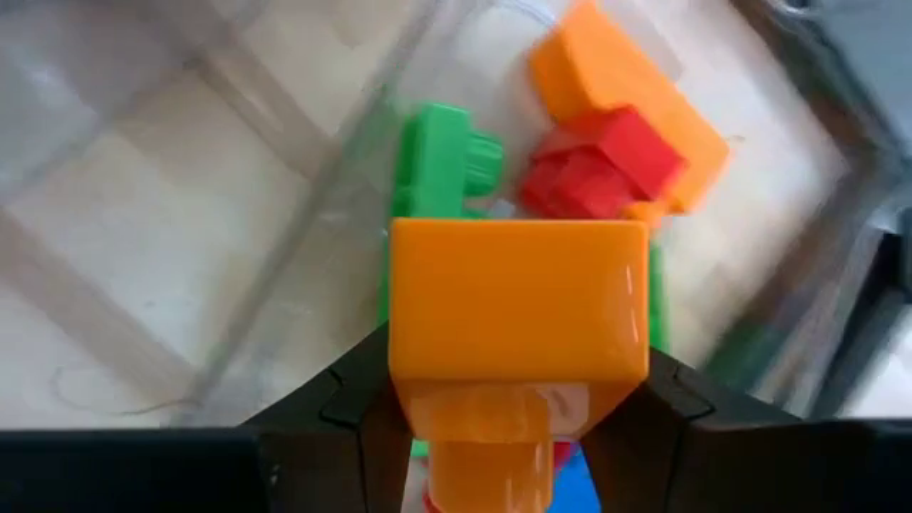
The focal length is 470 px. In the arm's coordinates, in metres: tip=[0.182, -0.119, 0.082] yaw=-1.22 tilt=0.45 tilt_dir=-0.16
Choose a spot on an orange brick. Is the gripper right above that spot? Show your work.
Orange brick: pixel (515, 308)
Where the gripper would land: (426, 303)
Gap right in the image ≈ -0.012 m (measured parallel to the ground, though from here the point appears right of the landing spot)
Gap up in the image ≈ 0.010 m
Image right, in the arm's axes = (cos(yaw), sin(yaw)) = (cos(-1.22), sin(-1.22)) = (0.344, -0.939)
Image up, in the arm's axes = (-sin(yaw), cos(yaw)) = (0.939, 0.344)
Move = gap right · image right + gap up · image up = -0.012 · (0.344, -0.939) + 0.010 · (0.939, 0.344) = (0.005, 0.015) m
Goal = tip + move = (0.182, -0.119) + (0.005, 0.015) = (0.187, -0.104) m
Length of the move = √(0.005² + 0.015²) = 0.016 m
Lined up (within 0.02 m)? 0.016 < 0.02, so yes
